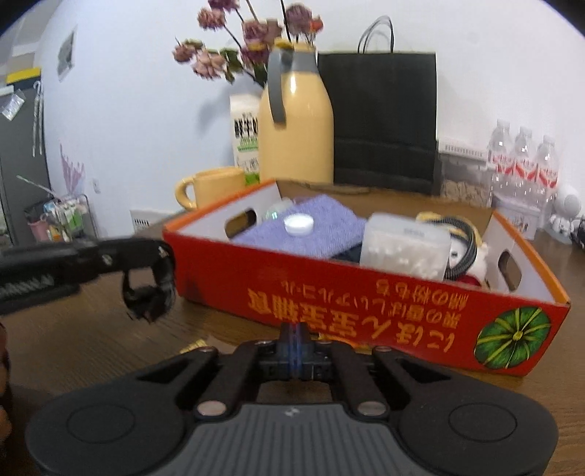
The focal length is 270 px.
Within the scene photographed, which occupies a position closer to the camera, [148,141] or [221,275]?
[221,275]

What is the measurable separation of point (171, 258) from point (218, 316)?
81 millimetres

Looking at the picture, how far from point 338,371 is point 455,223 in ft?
0.75

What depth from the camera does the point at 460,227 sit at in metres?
0.23

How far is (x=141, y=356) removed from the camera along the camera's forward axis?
0.605 ft

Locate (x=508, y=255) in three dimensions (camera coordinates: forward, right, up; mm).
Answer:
(224, 229, 10)

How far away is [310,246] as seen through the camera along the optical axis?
253 millimetres

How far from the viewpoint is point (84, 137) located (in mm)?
1113

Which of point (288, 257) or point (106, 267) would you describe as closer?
point (106, 267)

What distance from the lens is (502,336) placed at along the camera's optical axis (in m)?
0.14

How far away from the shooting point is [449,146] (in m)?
0.39

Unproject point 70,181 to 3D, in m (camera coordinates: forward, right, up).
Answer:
(1.391, -1.600, 0.593)

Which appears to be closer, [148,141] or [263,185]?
[263,185]

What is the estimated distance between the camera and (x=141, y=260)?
0.484 feet

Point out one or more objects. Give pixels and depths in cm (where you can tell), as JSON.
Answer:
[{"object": "coiled black cable", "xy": [152, 289]}, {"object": "glossy red cardboard box", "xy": [366, 289], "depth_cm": 16.4}]

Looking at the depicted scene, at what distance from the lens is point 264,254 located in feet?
0.60

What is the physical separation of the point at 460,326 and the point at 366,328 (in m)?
0.07

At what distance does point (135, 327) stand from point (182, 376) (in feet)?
0.62
